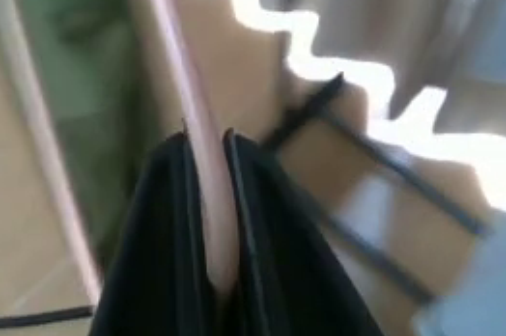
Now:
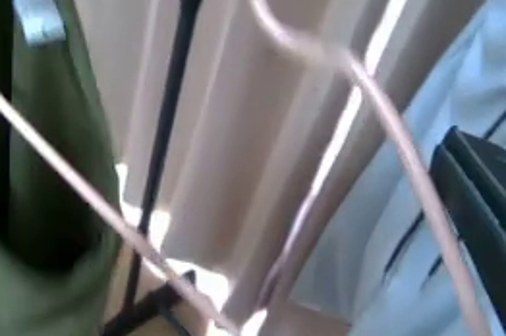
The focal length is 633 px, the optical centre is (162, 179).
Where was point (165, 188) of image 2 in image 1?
out of view
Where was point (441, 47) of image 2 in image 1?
out of view
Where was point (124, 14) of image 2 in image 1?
out of view
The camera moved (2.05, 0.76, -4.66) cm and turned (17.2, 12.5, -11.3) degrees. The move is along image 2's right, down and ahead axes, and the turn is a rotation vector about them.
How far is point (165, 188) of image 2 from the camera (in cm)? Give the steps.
Match in image 1: out of view, so can't triangulate
Depth by eye: about 130.8 cm
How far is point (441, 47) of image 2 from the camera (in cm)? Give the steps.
Match in image 1: out of view, so can't triangulate
Depth by eye: about 72.4 cm
